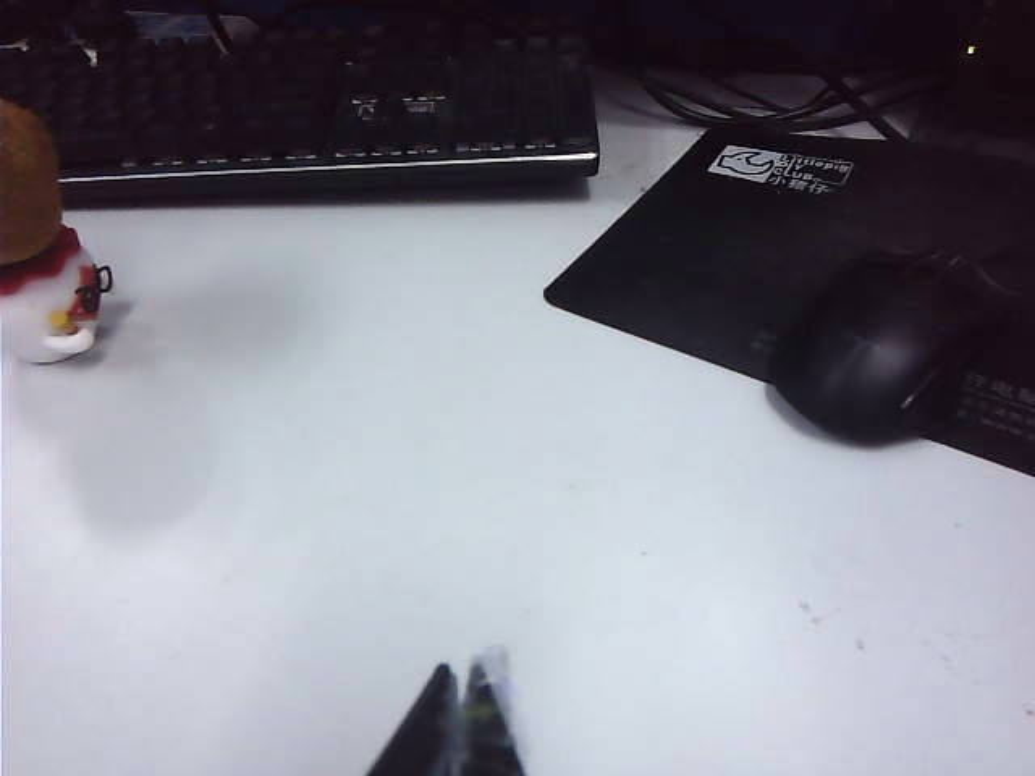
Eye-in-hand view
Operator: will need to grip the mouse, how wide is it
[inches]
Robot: 2.4 in
